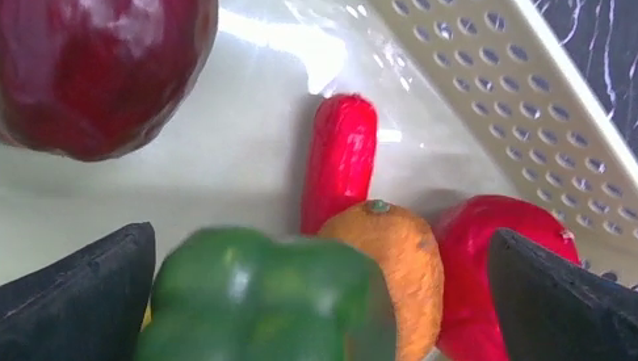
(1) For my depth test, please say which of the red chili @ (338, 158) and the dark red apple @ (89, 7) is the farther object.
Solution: red chili
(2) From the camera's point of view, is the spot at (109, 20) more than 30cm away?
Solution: No
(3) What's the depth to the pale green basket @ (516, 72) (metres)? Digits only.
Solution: 0.211
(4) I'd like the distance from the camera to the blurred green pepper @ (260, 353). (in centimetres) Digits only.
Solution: 10.9
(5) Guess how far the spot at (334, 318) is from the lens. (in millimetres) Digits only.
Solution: 114
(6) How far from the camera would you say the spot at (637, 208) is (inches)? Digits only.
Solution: 8.9
